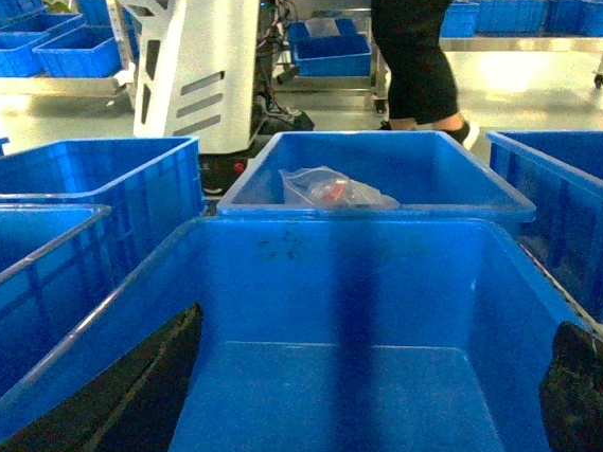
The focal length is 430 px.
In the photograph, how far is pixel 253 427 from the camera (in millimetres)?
400

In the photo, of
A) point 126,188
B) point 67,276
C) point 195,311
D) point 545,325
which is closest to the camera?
point 195,311

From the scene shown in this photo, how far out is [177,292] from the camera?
16.02 inches

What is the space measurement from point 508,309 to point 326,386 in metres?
0.195

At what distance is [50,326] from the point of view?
15.95 inches

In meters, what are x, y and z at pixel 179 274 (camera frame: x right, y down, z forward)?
(-0.116, 0.047, 0.410)

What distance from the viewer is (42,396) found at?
0.239 metres

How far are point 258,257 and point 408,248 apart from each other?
16.1 centimetres

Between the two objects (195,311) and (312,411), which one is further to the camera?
(312,411)

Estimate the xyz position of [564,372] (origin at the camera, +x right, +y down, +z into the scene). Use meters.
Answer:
(0.057, 0.032, 0.088)

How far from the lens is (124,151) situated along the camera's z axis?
2.967 ft

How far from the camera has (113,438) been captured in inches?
2.68

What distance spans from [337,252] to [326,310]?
7.3 cm

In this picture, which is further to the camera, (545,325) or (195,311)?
(545,325)

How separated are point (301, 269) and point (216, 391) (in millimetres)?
153

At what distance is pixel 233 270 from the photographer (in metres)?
0.473

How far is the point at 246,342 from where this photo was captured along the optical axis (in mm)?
502
